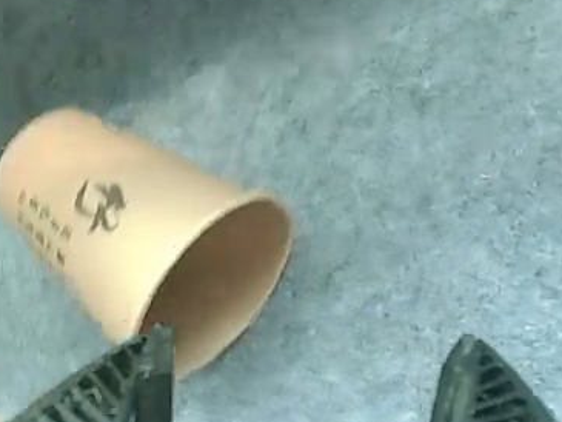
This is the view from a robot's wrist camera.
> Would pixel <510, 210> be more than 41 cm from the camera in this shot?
No.
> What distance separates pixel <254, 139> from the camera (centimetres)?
26.8
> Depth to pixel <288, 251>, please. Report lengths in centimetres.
24.5
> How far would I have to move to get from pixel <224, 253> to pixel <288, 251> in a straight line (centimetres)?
2.8
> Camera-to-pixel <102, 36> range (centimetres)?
29.4
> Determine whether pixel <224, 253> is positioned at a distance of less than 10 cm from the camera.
No.
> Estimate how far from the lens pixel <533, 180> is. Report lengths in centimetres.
24.0
